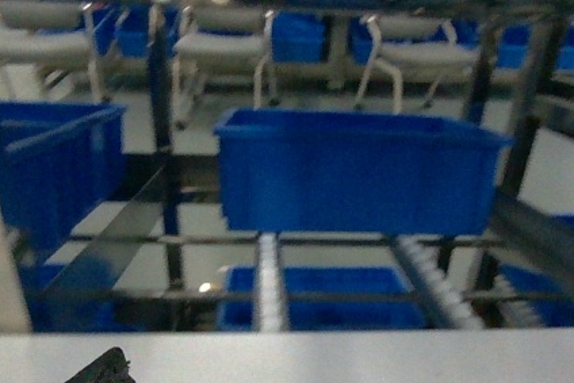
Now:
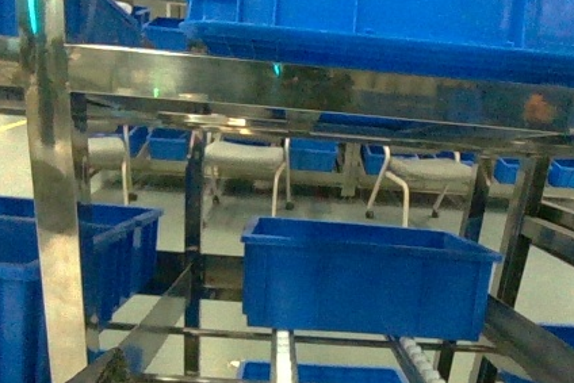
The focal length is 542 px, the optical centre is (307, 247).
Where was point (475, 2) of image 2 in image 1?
out of view
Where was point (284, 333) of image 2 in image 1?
[270, 237]
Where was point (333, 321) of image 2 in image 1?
[323, 221]
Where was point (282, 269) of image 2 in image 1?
[262, 166]
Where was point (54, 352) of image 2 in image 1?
out of view
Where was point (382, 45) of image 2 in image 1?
out of view
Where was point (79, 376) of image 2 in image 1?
on the gripper
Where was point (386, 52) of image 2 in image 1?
out of view
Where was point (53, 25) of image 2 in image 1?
out of view
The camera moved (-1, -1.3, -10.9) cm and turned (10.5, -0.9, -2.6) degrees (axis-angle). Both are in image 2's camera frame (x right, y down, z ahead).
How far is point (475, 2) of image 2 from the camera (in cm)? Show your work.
Match in image 1: out of view, so can't triangulate
Depth by eye ≈ 43.0 cm
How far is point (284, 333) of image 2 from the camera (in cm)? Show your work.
Match in image 1: (270, 237)
Lens distortion: small
Corrected for the turn = (270, 237) rotated by (-10.5, 0.9, 2.6) degrees = (276, 336)
Disparity in x = 276 - 284 = -8 px, too small to triangulate
Depth by eye ≈ 97.7 cm
